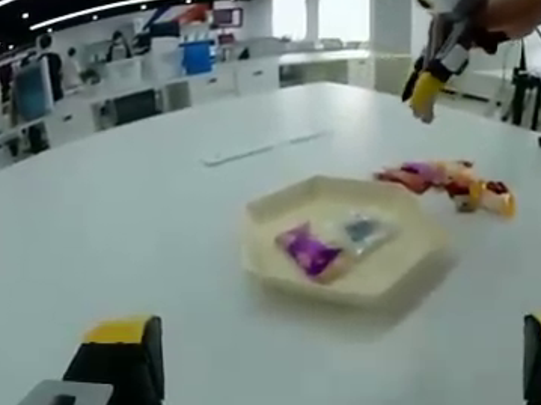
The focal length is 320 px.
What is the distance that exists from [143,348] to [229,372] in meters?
0.15

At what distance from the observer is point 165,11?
5485 mm

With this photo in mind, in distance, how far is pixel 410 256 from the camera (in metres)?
0.30

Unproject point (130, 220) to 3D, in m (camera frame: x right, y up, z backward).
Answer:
(-0.210, -0.029, -0.441)

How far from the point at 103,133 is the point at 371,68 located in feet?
9.62

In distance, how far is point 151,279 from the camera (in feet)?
1.07

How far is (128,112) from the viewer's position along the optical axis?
294.5 centimetres

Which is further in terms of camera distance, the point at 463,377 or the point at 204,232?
the point at 204,232

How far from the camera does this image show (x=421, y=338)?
0.22 m

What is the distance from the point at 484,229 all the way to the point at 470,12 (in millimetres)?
270

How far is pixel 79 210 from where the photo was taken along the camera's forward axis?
0.49 metres

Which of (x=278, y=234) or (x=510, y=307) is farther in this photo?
(x=278, y=234)

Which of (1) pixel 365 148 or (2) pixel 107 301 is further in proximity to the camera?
(1) pixel 365 148

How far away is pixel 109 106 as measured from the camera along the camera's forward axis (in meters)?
2.78

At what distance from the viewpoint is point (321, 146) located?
0.62 meters

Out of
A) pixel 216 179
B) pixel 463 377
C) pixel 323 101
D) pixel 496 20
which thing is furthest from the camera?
pixel 323 101

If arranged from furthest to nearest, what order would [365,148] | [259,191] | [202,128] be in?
[202,128], [365,148], [259,191]

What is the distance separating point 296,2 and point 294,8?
122mm

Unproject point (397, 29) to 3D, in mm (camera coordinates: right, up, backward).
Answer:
(1714, 2497, -3813)

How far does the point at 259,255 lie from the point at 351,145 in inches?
14.62

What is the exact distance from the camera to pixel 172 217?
1.436 feet

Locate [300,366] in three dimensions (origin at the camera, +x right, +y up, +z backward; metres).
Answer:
(0.017, -0.124, -0.218)

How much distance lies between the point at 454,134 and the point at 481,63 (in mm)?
4475
